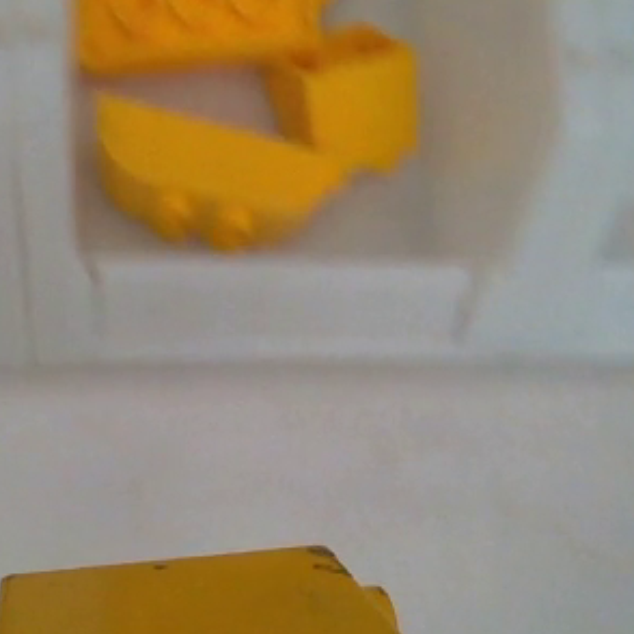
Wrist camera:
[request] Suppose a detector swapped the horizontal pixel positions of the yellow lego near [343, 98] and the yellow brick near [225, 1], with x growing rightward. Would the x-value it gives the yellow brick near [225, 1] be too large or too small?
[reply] too large
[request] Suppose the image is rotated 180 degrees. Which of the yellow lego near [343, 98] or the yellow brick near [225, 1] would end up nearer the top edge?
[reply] the yellow lego
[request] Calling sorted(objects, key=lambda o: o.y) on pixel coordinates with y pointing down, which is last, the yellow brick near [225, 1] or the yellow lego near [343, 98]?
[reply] the yellow lego
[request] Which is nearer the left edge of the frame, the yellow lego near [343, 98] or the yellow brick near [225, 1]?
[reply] the yellow brick
